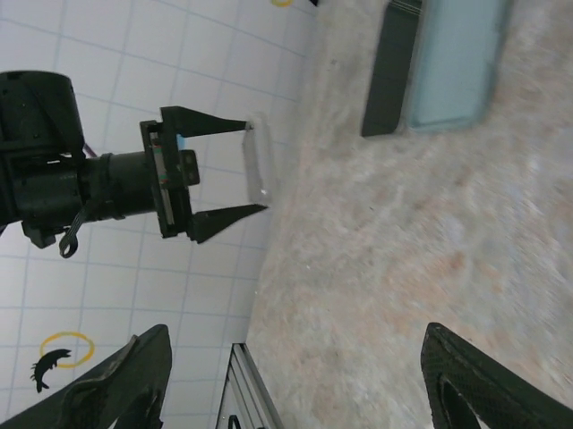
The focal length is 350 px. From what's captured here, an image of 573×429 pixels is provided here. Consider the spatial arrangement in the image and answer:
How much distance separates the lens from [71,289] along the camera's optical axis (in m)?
0.58

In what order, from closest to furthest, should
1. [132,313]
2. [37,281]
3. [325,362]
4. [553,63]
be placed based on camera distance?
[553,63] → [325,362] → [37,281] → [132,313]

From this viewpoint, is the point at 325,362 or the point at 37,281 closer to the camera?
the point at 325,362

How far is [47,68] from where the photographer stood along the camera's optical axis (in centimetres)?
52.4

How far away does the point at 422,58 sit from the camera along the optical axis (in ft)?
1.00

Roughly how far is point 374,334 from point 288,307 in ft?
0.65

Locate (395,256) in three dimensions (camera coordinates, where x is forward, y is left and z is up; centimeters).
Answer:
(30.7, -9.2, -3.6)

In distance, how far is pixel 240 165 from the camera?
651 millimetres

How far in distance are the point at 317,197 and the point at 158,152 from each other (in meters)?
0.23

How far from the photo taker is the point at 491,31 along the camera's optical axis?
0.24 metres

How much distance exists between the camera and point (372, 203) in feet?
1.15

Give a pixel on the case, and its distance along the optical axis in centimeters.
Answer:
(457, 57), 27.3 centimeters

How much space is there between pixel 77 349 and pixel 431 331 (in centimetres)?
68.6

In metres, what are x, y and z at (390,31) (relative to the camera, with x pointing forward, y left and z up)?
(0.351, -0.102, 0.185)

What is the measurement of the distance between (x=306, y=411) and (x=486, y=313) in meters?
0.27

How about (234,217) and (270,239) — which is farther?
(270,239)

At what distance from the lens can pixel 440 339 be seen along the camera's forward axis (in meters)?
0.08

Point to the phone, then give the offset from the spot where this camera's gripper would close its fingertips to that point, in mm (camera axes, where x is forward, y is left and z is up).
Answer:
[391,68], offset (247, -98, 179)

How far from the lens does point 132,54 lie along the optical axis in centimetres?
56.1
